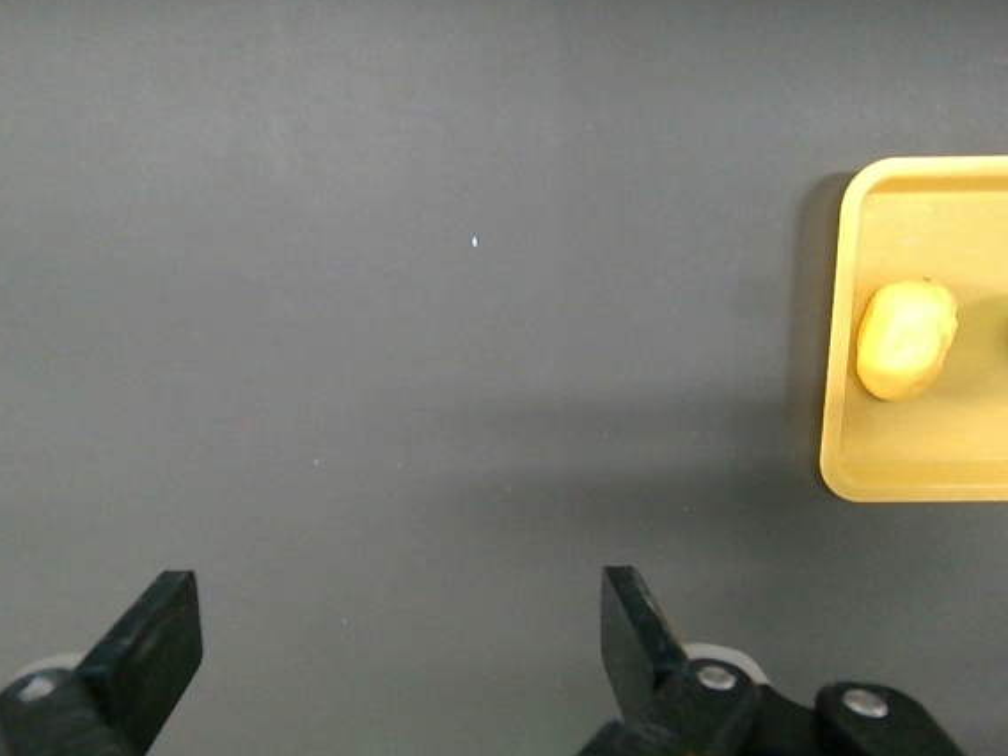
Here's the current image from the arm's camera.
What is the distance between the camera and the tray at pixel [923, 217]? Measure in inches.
approximately 20.8 inches

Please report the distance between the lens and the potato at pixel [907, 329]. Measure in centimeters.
approximately 49.7 centimeters

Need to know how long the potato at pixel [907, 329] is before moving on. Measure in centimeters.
approximately 9.3 centimeters

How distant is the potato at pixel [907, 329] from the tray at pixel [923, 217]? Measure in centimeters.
approximately 9.9 centimeters

